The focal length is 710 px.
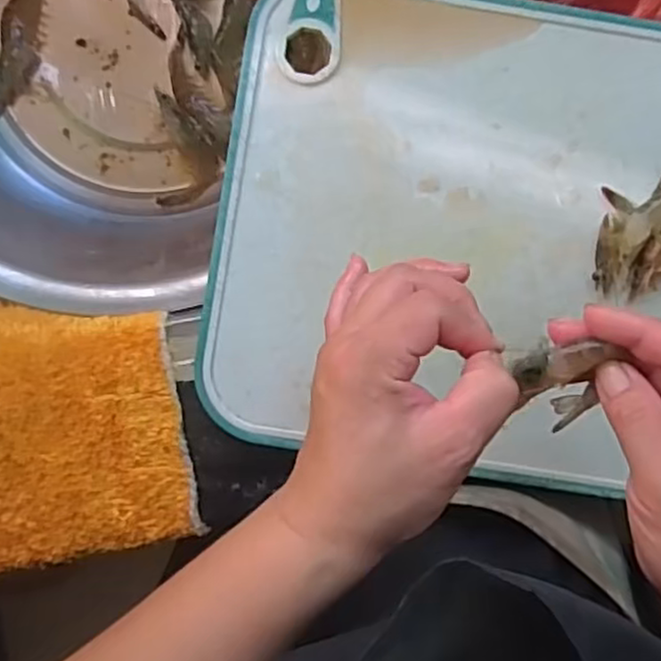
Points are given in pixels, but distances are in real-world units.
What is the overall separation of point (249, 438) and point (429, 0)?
0.892 ft

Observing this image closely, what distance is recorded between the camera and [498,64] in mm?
399

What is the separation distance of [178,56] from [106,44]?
51 millimetres

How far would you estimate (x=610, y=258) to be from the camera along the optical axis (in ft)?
1.297

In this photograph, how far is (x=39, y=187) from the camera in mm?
492

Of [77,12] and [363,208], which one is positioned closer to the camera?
[363,208]

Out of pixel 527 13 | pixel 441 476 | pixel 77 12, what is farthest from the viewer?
pixel 77 12

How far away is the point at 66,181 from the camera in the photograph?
502 mm

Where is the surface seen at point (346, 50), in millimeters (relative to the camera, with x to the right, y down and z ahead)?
(10, -162, 398)

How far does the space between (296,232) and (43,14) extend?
25.7cm

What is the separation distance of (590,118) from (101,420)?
333 mm

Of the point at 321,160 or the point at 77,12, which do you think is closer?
the point at 321,160

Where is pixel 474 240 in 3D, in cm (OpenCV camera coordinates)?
(8.4, -5.3, 40.6)

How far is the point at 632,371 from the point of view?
0.292 metres

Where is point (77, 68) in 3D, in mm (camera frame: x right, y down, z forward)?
(-177, -185, 493)

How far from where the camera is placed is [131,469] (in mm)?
422

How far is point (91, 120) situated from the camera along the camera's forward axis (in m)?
0.500

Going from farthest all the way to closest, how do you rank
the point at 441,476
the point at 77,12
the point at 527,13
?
the point at 77,12, the point at 527,13, the point at 441,476

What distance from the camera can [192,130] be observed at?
0.494m

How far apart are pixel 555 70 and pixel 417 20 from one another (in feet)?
0.281

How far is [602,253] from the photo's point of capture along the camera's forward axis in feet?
1.306

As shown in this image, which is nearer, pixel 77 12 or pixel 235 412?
pixel 235 412

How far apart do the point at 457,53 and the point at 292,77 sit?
0.316 feet
